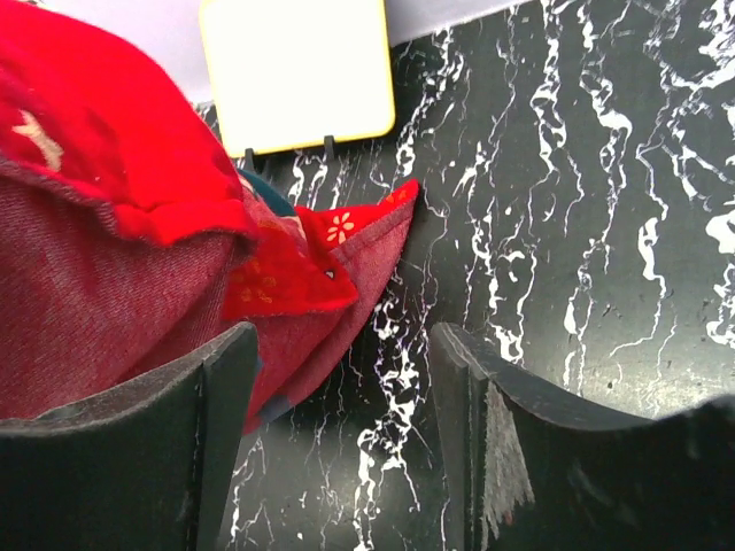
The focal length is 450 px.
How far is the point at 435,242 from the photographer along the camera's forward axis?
1.554ft

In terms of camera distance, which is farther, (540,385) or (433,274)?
(433,274)

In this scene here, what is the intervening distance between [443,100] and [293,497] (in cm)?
47.2

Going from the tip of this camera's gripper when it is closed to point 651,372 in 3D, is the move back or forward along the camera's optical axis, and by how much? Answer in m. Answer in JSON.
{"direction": "forward", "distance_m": 0.188}

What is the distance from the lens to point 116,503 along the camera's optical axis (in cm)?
6.5

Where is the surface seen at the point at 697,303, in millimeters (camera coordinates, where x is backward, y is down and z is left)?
(-334, 18, -246)

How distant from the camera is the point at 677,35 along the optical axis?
0.400m

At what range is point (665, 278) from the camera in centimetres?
35.0

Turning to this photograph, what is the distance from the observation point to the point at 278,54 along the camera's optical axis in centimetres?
57.6

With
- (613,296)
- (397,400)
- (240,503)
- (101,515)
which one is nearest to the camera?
(101,515)

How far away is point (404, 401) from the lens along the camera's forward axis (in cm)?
44.0

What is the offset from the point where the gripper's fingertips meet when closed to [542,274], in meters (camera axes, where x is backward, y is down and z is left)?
(-0.254, -0.021, -0.164)

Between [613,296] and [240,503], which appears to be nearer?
[613,296]

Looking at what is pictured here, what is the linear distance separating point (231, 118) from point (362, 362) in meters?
0.410

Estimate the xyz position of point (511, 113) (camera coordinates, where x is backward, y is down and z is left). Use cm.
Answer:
(-47.0, -17.4, -15.0)

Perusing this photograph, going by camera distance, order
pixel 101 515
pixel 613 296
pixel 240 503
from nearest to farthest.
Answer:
pixel 101 515, pixel 613 296, pixel 240 503

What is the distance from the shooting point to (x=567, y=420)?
67mm

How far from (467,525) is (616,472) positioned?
67 millimetres

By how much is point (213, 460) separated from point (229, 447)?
1.3cm

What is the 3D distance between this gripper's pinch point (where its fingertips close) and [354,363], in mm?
344

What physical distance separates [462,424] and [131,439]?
0.247 ft

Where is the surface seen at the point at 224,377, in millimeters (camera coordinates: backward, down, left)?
(-116, 25, 37)

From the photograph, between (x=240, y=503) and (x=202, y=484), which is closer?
(x=202, y=484)

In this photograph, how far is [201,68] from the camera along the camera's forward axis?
766mm

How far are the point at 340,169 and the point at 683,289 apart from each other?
0.395 metres

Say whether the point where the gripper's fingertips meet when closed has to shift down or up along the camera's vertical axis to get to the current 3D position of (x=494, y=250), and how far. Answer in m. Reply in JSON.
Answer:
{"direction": "up", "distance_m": 0.045}

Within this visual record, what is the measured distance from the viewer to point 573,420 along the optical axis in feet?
0.219
